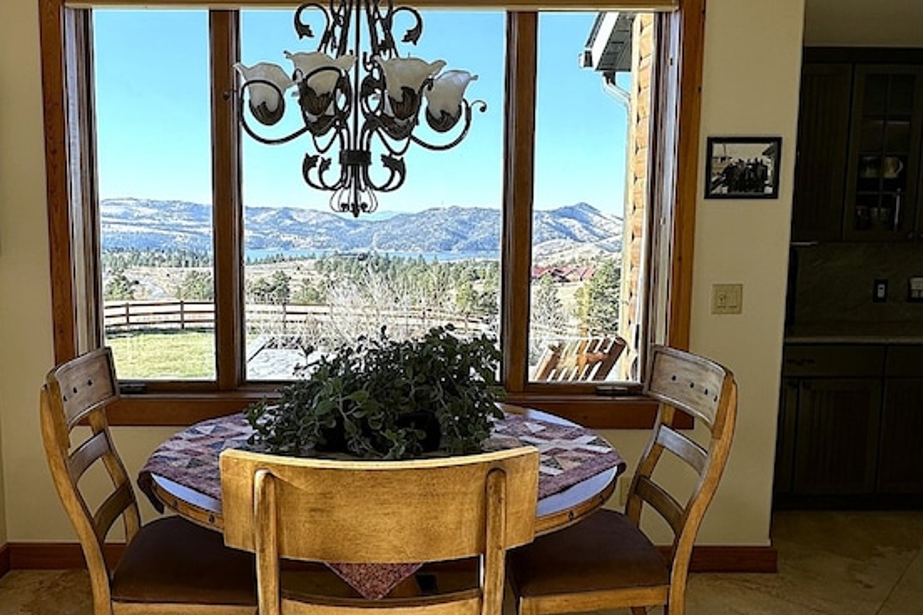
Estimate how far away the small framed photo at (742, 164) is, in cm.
304.3
